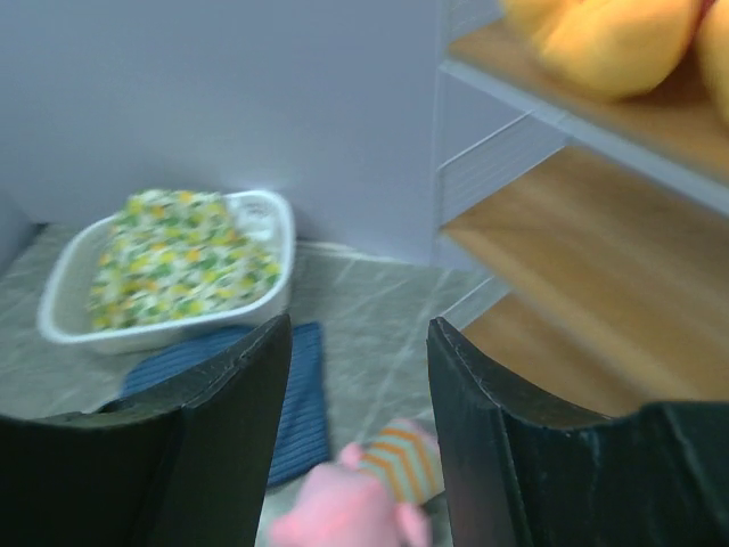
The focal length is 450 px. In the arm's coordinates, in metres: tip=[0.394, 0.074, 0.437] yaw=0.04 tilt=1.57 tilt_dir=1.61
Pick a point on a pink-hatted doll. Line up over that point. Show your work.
Pink-hatted doll: pixel (360, 500)
Where the gripper would land: (414, 533)
Error right in the image ≈ -0.049 m
Error up in the image ≈ 0.023 m
Image right, in the arm's axes = (cos(yaw), sin(yaw)) = (cos(0.04), sin(0.04)) = (0.999, 0.040)
Image up, in the arm's axes = (-sin(yaw), cos(yaw)) = (-0.040, 0.999)
Move = error right × image right + error up × image up = -0.049 × (0.999, 0.040) + 0.023 × (-0.040, 0.999) = (-0.050, 0.021) m
Target = tip + move = (0.394, 0.074) + (-0.050, 0.021) = (0.344, 0.095) m
Length of the move = √((-0.050)² + 0.021²) = 0.054 m
Lined up before the move (within 0.02 m)? 0.054 ≥ 0.02, so no
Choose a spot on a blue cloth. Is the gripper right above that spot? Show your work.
Blue cloth: pixel (302, 439)
Where the gripper would land: (414, 533)
Error right in the image ≈ -0.130 m
Error up in the image ≈ 0.104 m
Image right, in the arm's axes = (cos(yaw), sin(yaw)) = (cos(0.04), sin(0.04)) = (0.999, 0.040)
Image up, in the arm's axes = (-sin(yaw), cos(yaw)) = (-0.040, 0.999)
Move = error right × image right + error up × image up = -0.130 × (0.999, 0.040) + 0.104 × (-0.040, 0.999) = (-0.134, 0.099) m
Target = tip + move = (0.394, 0.074) + (-0.134, 0.099) = (0.260, 0.173) m
Length of the move = √((-0.134)² + 0.099²) = 0.167 m
Lined up (within 0.02 m)? 0.167 ≥ 0.02, so no
